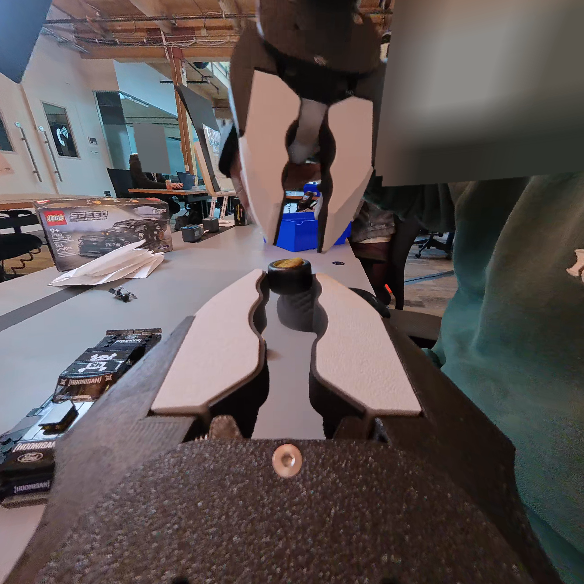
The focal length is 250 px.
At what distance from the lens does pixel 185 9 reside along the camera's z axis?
12.929ft

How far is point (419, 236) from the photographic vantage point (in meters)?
3.847

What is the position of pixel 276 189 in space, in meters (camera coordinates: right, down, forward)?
(-0.008, -0.052, 0.124)

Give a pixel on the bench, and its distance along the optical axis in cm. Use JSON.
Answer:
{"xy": [196, 272], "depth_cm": 59.5}

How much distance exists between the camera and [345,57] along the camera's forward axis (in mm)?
139

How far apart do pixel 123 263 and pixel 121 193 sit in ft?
11.934

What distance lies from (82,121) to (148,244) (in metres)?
6.260

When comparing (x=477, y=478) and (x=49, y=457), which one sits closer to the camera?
(x=477, y=478)

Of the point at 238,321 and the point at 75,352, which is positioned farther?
the point at 75,352

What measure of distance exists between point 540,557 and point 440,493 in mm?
17

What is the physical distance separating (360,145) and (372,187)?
18.6cm

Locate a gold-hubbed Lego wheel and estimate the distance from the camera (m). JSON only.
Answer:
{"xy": [290, 275], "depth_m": 0.124}

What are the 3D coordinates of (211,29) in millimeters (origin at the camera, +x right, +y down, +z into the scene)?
(-1375, -4473, 4173)

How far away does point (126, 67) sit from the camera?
15.769 ft

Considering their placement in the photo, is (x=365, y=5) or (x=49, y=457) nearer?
(x=49, y=457)

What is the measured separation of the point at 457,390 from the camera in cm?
6.8

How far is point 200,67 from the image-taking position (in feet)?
16.281

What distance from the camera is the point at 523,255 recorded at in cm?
18.9

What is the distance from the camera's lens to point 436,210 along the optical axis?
0.329m
